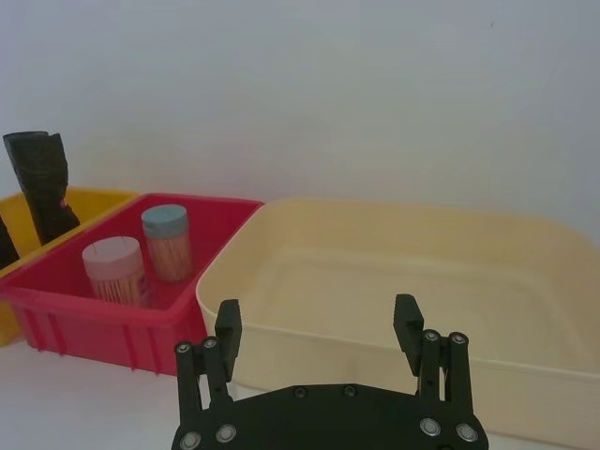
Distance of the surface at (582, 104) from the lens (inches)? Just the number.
15.1

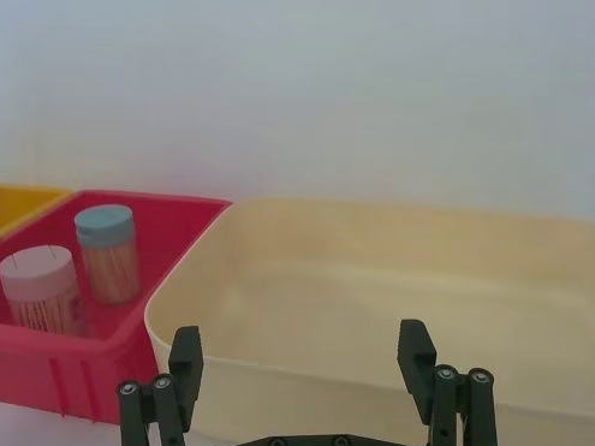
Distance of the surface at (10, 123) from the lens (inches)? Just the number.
23.1

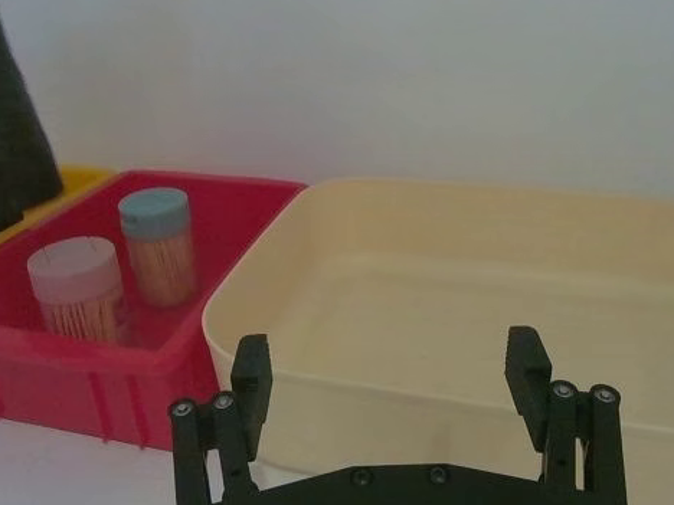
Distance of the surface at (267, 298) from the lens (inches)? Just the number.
15.0

